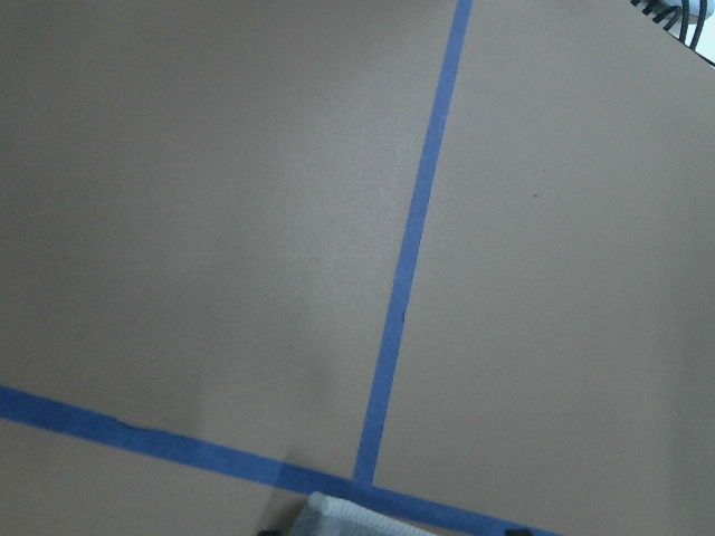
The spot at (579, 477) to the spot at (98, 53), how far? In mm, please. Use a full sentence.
Between the spot at (579, 477) and the spot at (98, 53), the distance is 311 mm.
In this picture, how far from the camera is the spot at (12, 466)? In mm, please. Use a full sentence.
The z-distance from the camera to the spot at (12, 466) is 173 mm.
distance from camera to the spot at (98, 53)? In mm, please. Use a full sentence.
Seen from the camera, the spot at (98, 53) lies at a depth of 217 mm.
